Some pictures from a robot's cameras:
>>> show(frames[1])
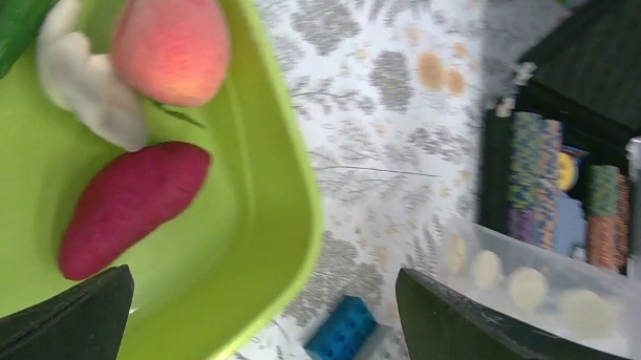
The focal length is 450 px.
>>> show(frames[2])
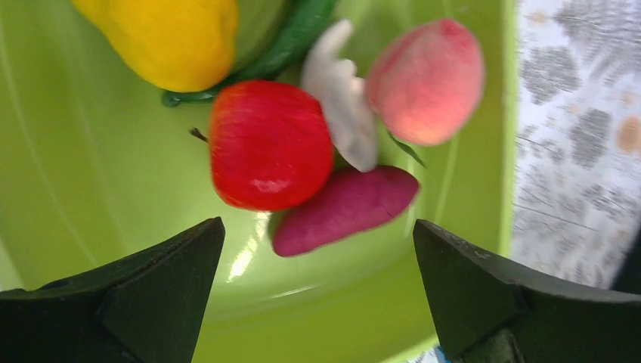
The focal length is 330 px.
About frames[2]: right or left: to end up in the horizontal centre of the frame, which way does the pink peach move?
Left.

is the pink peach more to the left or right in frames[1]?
Left.

